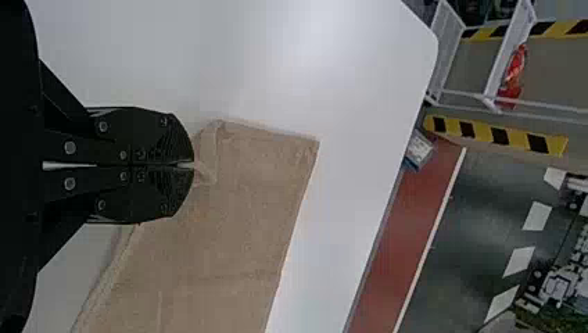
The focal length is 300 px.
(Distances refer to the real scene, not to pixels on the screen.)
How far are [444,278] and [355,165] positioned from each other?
3.65m

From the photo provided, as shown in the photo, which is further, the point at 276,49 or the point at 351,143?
the point at 351,143

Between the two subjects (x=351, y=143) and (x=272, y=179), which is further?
(x=351, y=143)

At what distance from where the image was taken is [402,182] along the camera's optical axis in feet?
7.55

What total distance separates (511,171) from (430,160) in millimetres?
2243

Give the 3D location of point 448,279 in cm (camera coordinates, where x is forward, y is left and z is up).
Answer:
(358.9, -185.9, -137.6)

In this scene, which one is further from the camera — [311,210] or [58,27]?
[311,210]

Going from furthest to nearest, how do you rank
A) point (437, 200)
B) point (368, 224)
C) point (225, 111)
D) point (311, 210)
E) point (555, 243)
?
point (555, 243) → point (437, 200) → point (368, 224) → point (311, 210) → point (225, 111)

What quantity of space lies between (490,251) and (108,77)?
17.484ft

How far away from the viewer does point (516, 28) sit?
5.079 ft

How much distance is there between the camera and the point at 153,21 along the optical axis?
10.88 inches

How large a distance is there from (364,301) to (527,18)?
2219mm

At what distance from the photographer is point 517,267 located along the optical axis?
5983 mm

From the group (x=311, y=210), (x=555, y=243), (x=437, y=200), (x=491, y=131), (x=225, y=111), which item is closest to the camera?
(x=225, y=111)

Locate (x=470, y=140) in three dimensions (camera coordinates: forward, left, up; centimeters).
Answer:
(204.8, -121.2, 16.8)

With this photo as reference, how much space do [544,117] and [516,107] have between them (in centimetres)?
16.3

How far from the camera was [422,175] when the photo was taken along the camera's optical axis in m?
2.45

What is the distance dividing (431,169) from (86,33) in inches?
104.13

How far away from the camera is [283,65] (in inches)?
14.74

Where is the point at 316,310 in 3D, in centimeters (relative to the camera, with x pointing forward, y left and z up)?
(55.4, -4.2, -26.8)

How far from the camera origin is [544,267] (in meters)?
7.98

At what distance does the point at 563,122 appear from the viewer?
153.0cm

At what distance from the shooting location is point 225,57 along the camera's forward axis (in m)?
0.33
